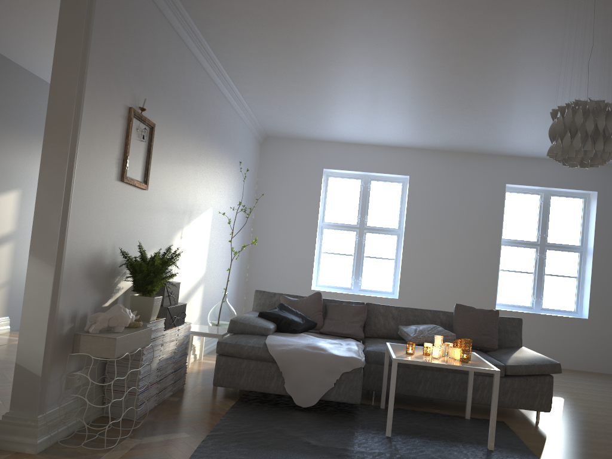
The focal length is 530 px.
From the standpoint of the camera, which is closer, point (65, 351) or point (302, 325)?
point (65, 351)

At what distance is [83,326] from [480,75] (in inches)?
144

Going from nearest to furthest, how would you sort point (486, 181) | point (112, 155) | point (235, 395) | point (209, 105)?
1. point (112, 155)
2. point (235, 395)
3. point (209, 105)
4. point (486, 181)

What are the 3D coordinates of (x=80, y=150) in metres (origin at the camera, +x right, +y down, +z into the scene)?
(-1.19, -0.46, 2.78)

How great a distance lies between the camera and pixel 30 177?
583 cm

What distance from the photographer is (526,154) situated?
707 centimetres

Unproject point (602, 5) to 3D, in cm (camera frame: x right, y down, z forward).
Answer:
(180, -141, 321)

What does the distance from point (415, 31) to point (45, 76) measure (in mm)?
4140

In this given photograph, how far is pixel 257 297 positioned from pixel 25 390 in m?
2.71

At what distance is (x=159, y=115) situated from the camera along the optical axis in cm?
380

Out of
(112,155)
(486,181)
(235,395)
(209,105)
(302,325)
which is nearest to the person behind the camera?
(112,155)

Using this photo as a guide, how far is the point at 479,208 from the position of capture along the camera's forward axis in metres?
7.26

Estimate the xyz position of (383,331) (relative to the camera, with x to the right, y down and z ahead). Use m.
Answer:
(0.73, 0.88, 4.97)

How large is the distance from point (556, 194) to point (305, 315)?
15.1 ft

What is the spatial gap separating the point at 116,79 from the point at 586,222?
657 cm

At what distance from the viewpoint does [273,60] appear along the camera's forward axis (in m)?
4.63

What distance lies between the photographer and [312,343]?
4.02 metres

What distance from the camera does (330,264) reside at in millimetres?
7654

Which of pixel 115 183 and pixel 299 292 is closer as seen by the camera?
pixel 115 183

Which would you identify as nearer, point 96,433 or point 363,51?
point 96,433

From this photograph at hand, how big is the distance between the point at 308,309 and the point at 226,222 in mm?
1656

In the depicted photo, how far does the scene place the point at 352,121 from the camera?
6.33 m

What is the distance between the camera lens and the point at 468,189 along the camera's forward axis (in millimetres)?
7289
